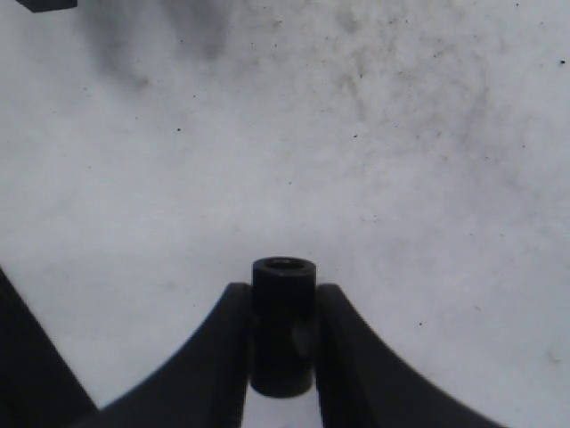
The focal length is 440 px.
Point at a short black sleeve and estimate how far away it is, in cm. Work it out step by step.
Location: (283, 331)
Opposite edges: (283, 398), (284, 257)
Size in pixels = sqrt((284 - 283)^2 + (398 - 257)^2) = 141 px
True size: about 3.5 cm
Depth = focal length * true size / size in pixels = 440 * 3.5 / 141 = 10.9 cm
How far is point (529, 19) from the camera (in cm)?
30.1
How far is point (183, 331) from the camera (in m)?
0.26
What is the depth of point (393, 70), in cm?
28.4
